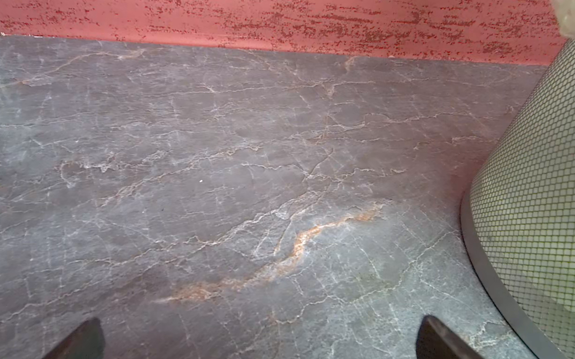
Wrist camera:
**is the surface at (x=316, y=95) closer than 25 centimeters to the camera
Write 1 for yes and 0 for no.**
0

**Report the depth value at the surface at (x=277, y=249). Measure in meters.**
0.225 meters.

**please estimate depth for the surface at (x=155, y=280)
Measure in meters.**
0.194 meters.

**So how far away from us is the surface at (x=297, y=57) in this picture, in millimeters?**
402 millimeters.

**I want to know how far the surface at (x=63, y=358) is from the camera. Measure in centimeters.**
7.5 centimeters.

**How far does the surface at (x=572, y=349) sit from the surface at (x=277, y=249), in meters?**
0.173 meters.

